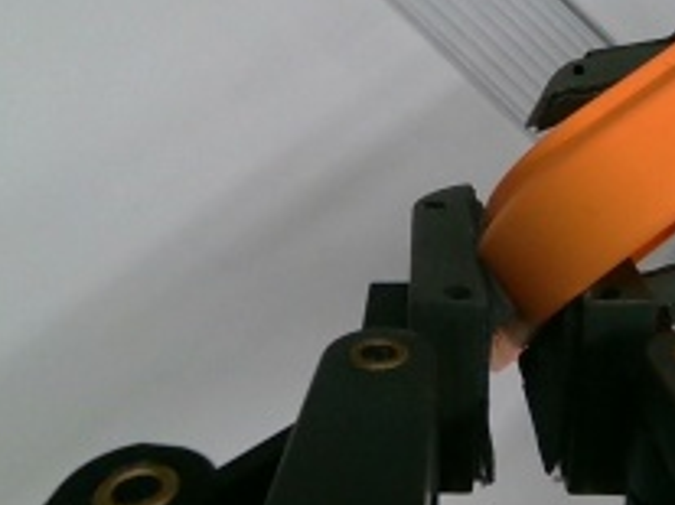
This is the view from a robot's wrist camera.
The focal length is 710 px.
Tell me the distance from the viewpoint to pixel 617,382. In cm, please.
~8.1 centimetres
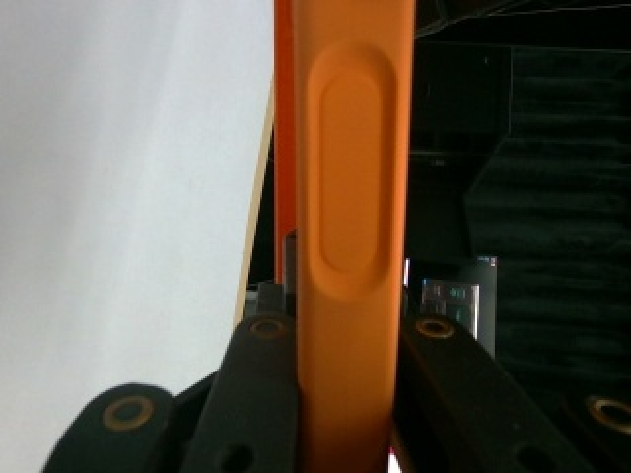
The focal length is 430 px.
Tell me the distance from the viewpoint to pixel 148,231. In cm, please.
~26.1 centimetres
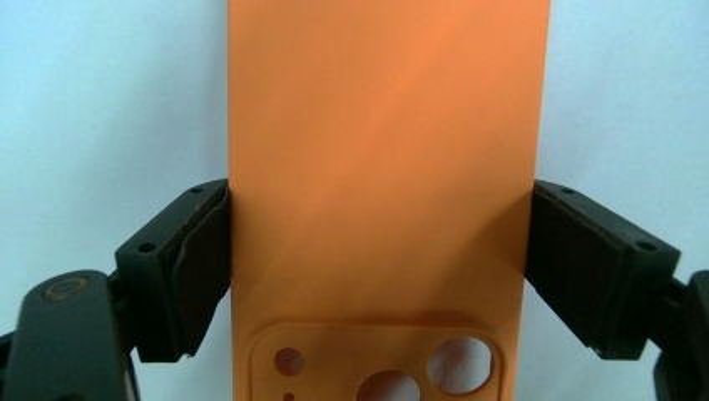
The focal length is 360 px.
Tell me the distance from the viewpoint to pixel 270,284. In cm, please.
~8.6 centimetres
